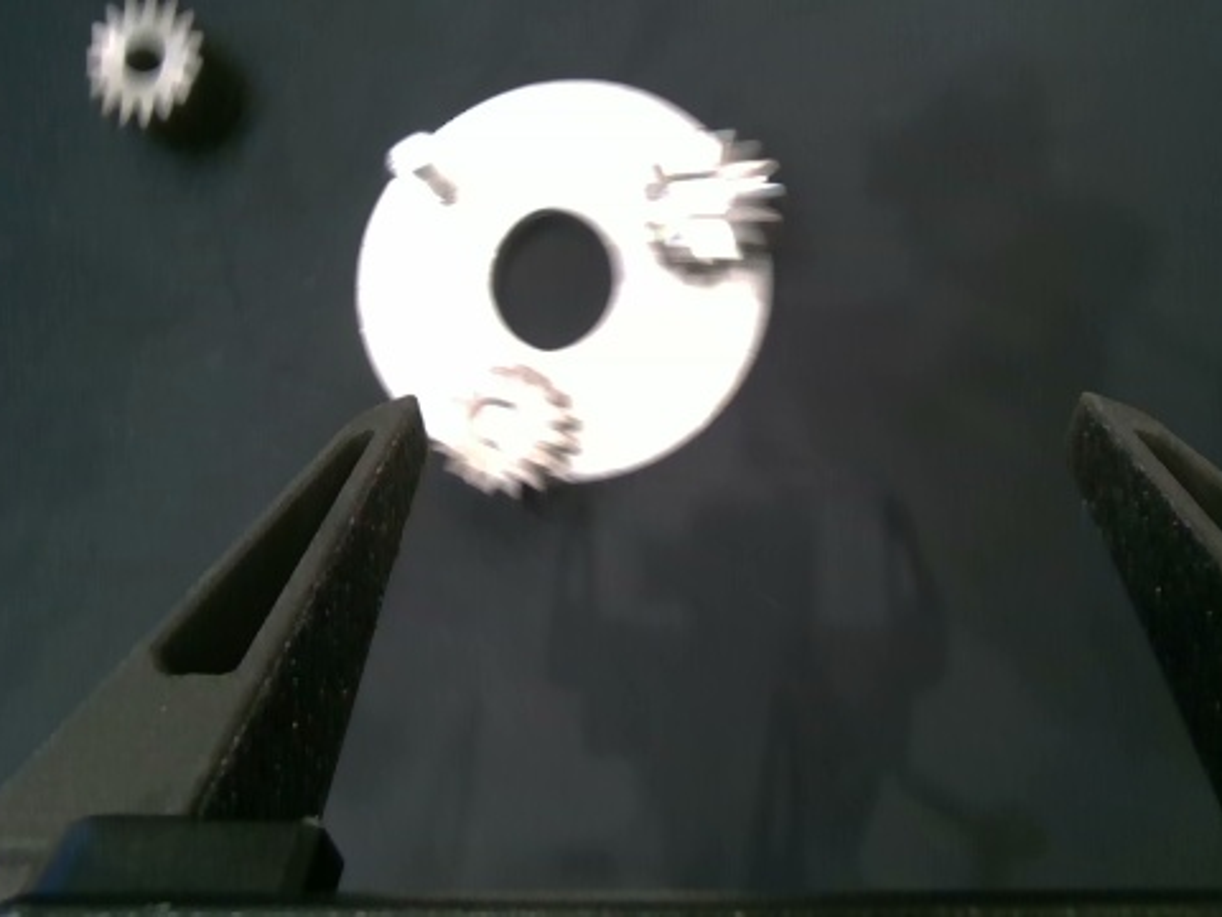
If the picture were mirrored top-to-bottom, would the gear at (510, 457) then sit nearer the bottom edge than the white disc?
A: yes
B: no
B
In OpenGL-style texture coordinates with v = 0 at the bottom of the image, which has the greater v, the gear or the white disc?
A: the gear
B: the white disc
B
